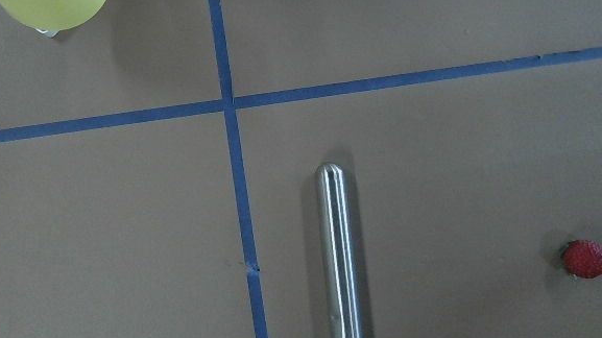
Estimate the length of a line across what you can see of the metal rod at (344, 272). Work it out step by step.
True size: about 2.2 cm
Opposite edges: (327, 274), (355, 271)
Apparent size = sqrt((355 - 327)^2 + (274 - 271)^2) = 28 px
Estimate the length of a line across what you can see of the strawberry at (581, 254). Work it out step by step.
True size: about 2.9 cm
Opposite edges: (581, 240), (581, 276)
Apparent size = 276 - 240 = 36 px
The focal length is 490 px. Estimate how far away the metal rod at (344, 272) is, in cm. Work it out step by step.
Depth = focal length * true size / apparent size = 490 * 2.2 / 28 = 38.5 cm
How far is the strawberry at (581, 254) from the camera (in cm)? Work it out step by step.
Depth = focal length * true size / apparent size = 490 * 2.9 / 36 = 39.5 cm
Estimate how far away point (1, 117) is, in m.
0.389
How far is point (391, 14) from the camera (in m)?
0.405
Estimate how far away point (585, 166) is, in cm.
40.6
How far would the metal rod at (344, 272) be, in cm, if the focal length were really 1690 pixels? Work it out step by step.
Depth = focal length * true size / apparent size = 1690 * 2.2 / 28 = 132.8 cm
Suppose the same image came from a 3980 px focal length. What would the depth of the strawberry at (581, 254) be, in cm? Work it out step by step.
Depth = focal length * true size / apparent size = 3980 * 2.9 / 36 = 320.6 cm
